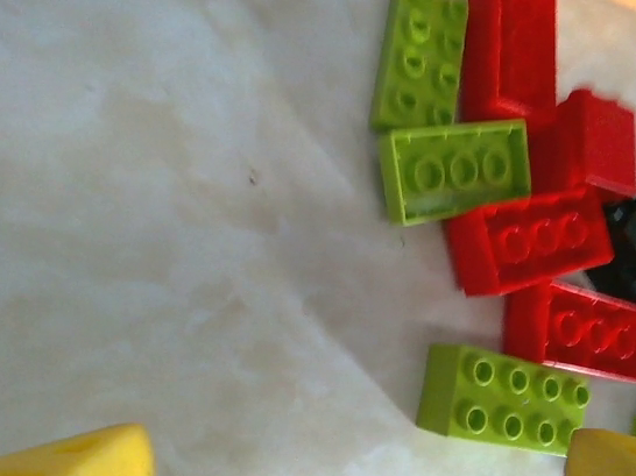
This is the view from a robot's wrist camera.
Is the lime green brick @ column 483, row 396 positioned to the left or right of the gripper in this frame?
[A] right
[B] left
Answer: [A]
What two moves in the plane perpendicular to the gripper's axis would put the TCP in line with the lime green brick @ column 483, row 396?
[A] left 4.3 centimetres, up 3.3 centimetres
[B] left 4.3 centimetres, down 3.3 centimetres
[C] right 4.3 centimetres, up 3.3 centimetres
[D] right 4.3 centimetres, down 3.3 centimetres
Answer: [D]
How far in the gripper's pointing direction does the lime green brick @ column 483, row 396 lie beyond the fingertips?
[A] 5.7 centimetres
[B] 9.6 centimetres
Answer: [A]
